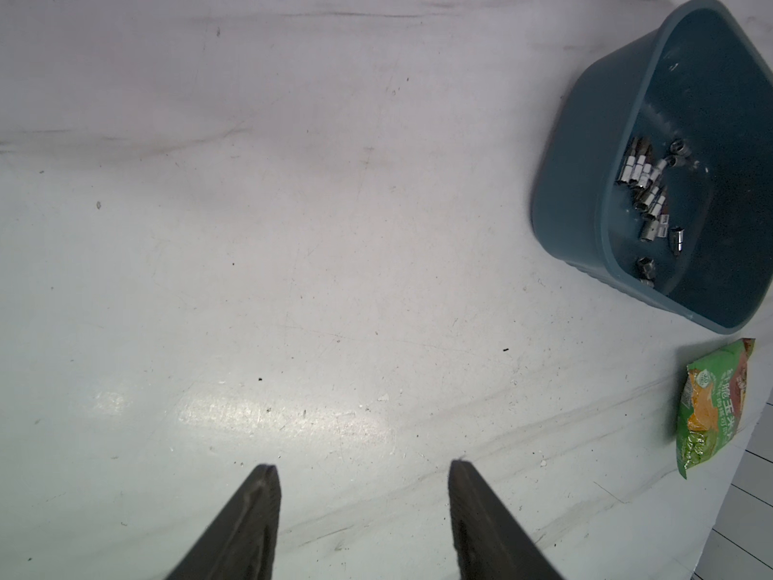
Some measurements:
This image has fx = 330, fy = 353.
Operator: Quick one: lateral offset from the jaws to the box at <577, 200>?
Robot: Right: 0.149 m.
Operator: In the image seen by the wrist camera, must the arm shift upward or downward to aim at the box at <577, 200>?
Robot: Up.
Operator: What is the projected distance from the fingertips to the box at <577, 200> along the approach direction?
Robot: 0.151 m.
